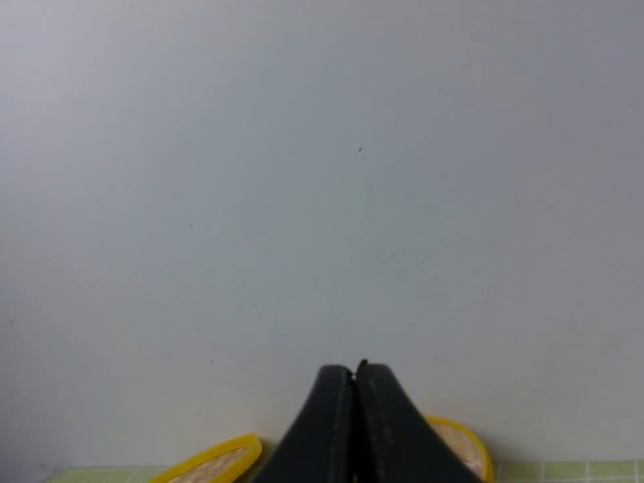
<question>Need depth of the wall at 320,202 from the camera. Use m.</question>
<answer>0.699</answer>
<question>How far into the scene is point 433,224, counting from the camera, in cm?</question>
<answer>65.5</answer>
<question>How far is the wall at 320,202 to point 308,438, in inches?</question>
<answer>24.3</answer>
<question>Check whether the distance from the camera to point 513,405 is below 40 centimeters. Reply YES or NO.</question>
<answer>NO.</answer>
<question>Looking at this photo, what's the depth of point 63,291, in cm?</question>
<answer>90.0</answer>
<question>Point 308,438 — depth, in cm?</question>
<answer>8.7</answer>
